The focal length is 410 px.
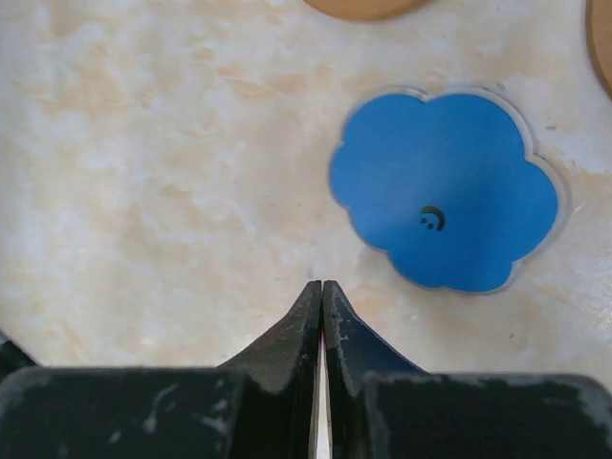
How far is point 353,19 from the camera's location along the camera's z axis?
0.518 ft

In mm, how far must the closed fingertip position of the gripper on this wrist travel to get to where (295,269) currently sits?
45

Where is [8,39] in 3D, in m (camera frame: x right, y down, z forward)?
(-0.184, -0.117, 0.267)

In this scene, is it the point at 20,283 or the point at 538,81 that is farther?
the point at 20,283

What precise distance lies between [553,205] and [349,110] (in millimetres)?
84

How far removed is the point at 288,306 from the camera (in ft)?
0.65

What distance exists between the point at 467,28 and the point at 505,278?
0.297 feet

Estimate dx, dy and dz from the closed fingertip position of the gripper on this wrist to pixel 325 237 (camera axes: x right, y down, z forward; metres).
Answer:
(0.003, -0.018, 0.034)

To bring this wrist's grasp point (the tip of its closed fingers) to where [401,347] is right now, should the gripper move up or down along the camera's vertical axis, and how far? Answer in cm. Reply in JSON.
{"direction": "down", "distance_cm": 2.9}

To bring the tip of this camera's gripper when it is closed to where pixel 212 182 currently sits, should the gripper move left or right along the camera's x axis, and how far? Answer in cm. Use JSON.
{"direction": "left", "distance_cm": 5.2}

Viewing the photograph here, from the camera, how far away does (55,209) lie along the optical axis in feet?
0.90

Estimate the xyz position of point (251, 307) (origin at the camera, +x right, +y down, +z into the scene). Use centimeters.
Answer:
(-2.7, 3.9, 21.0)

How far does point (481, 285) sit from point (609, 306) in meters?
0.04

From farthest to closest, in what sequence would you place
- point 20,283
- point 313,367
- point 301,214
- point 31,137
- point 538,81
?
point 20,283 → point 31,137 → point 301,214 → point 538,81 → point 313,367

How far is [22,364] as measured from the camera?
1.071 feet

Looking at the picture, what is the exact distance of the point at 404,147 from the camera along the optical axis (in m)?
0.16

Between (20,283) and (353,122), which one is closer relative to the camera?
(353,122)

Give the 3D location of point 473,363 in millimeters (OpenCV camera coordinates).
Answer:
(67, 54, 160)

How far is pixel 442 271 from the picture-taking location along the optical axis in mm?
158

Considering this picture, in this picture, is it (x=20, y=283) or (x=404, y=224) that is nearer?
(x=404, y=224)

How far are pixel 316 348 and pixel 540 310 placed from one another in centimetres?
10.2

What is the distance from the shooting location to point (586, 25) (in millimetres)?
123

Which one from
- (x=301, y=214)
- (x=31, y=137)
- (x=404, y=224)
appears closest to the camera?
(x=404, y=224)

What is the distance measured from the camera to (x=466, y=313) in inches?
6.21

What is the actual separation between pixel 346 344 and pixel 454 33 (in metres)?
0.12

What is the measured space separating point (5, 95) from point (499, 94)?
299 mm

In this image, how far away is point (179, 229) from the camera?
224mm
